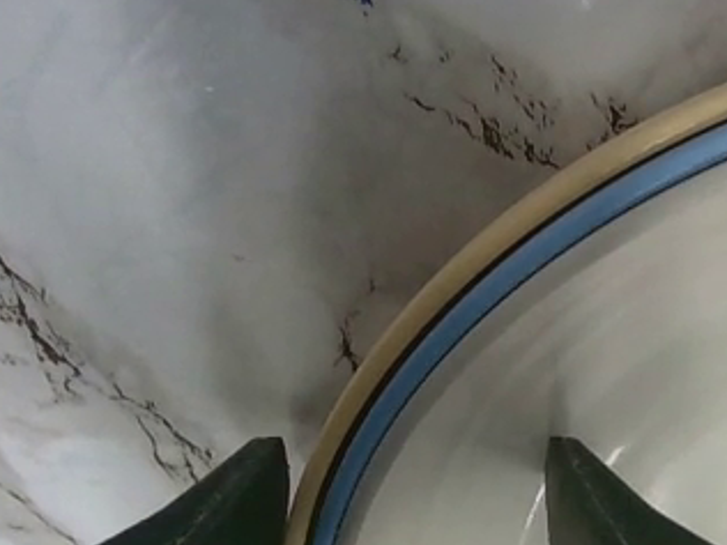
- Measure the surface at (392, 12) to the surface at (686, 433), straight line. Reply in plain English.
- I get 8.0 cm.
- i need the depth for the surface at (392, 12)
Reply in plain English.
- Estimated at 12.7 cm.
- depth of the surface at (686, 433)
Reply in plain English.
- The surface at (686, 433) sits about 14.2 cm away.
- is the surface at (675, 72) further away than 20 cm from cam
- No.
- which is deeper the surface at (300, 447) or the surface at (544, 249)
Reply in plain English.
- It would be the surface at (300, 447).
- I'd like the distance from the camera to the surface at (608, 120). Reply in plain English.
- The camera is 13.3 cm from the surface at (608, 120).
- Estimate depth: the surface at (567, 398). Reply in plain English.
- It's roughly 13.6 cm from the lens.
